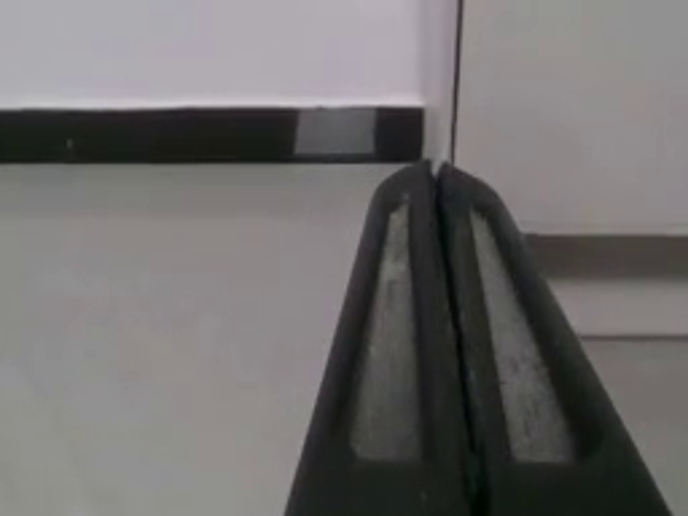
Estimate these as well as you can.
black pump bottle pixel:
Black pump bottle not visible
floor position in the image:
<44, 463>
